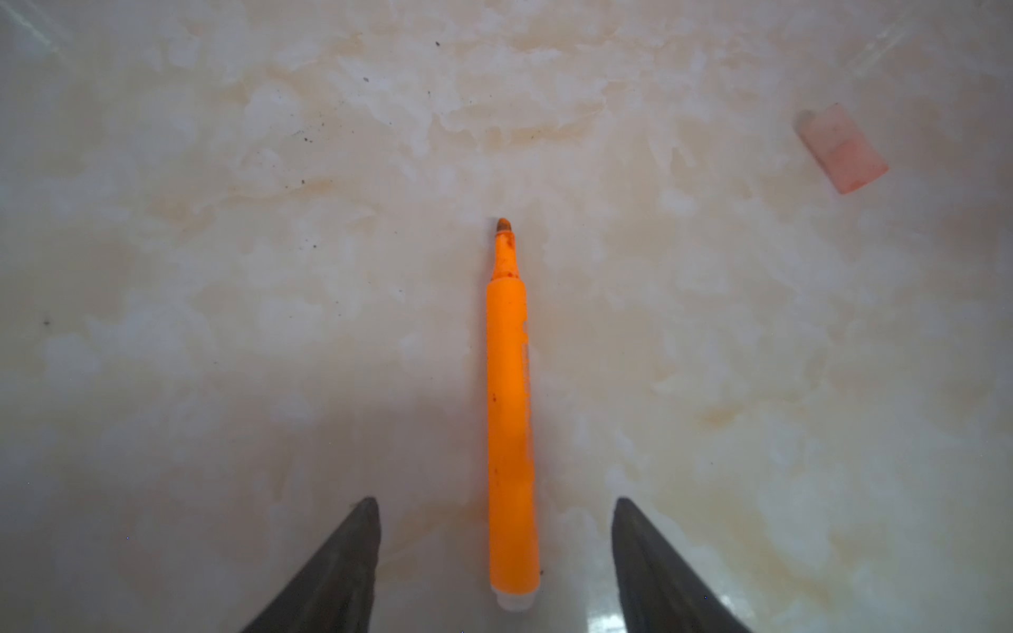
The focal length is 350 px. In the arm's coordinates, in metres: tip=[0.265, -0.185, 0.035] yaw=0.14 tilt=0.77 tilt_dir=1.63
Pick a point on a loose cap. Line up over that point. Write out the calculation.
Loose cap: at (844, 151)
Where the gripper would land: (485, 505)
Gap right in the image ≈ 0.162 m
Gap up in the image ≈ 0.134 m
Image right, in the arm's axes = (cos(yaw), sin(yaw)) = (cos(0.14), sin(0.14)) = (0.990, 0.140)
Image up, in the arm's axes = (-sin(yaw), cos(yaw)) = (-0.140, 0.990)
Move = gap right * image right + gap up * image up = 0.162 * (0.990, 0.140) + 0.134 * (-0.140, 0.990) = (0.142, 0.155) m
Target = tip + move = (0.265, -0.185) + (0.142, 0.155) = (0.407, -0.030) m
Length of the move = sqrt(0.142^2 + 0.155^2) = 0.210 m
Lined up to begin with (within 0.02 m)? 0.210 >= 0.02, so no
